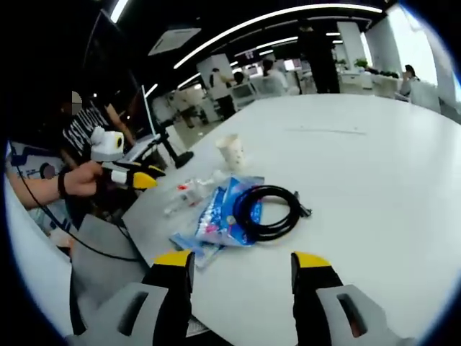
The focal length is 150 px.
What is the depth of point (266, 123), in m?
0.617
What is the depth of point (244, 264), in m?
0.209
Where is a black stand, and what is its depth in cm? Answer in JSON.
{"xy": [173, 153], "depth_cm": 78.5}
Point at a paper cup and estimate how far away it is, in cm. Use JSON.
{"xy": [231, 151], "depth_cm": 37.9}
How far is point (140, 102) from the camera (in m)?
0.504
